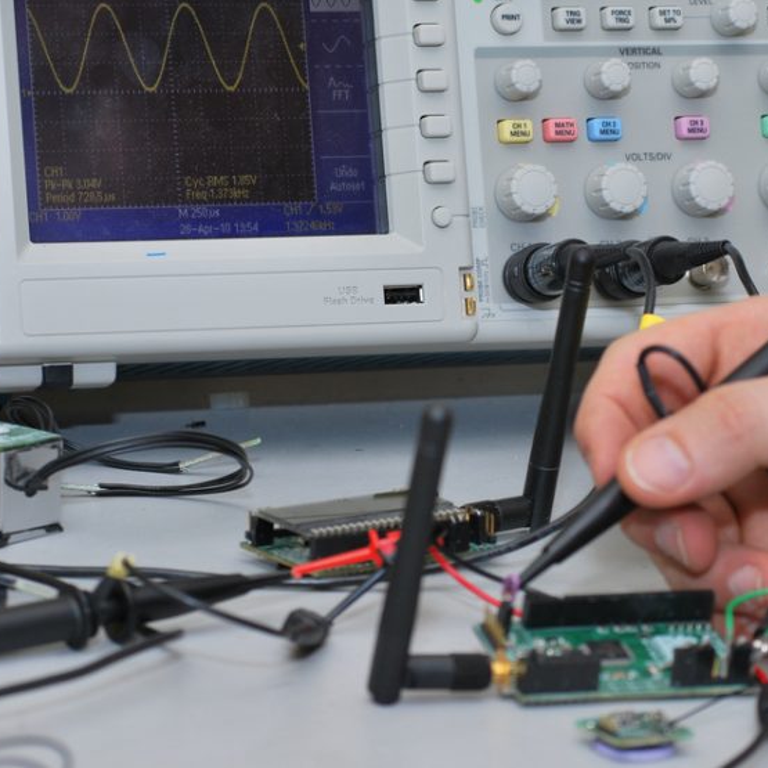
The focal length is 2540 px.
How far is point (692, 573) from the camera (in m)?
0.710
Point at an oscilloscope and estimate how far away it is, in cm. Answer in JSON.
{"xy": [382, 107], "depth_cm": 86.1}
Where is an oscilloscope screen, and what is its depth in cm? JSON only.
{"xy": [195, 97], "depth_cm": 84.9}
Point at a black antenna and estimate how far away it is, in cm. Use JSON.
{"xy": [408, 584], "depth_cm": 64.8}
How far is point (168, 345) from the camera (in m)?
0.831
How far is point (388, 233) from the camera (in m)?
0.862
